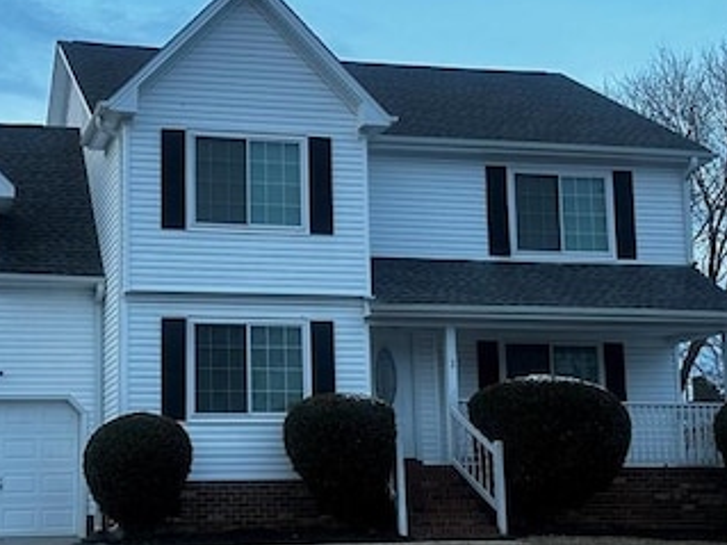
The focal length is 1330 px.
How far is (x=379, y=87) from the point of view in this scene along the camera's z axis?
24.0 m

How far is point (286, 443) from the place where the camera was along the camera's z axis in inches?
725

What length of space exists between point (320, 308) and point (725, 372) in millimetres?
7012

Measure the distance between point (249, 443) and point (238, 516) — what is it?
1.04 m

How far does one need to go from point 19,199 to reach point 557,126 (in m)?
9.10

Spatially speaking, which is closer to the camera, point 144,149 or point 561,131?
point 144,149

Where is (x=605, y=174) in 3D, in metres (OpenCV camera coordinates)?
(4.03, -1.64, 22.78)

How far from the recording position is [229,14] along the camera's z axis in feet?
65.1

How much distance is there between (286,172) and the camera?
19.8 meters

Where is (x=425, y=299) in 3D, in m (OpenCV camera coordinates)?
(0.92, 0.41, 20.12)

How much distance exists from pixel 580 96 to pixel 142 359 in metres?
10.9

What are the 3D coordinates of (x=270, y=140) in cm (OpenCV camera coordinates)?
(-139, -196, 1973)

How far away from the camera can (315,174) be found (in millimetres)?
19823

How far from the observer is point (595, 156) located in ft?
73.9

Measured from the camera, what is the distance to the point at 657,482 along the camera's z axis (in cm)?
2036

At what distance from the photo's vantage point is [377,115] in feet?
66.0

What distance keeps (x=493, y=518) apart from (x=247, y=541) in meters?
3.56

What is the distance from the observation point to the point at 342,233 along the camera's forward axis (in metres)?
19.8

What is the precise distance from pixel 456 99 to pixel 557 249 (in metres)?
3.45
